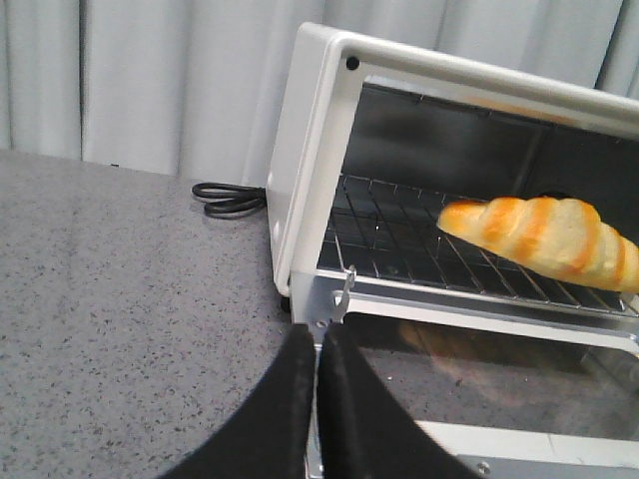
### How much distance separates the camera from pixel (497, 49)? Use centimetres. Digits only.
59.6

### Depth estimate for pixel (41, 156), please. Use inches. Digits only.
21.8

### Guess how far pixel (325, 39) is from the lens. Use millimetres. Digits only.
290

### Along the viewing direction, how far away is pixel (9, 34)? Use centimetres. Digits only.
52.1

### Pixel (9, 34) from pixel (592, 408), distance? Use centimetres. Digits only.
63.3

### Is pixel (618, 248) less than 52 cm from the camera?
Yes

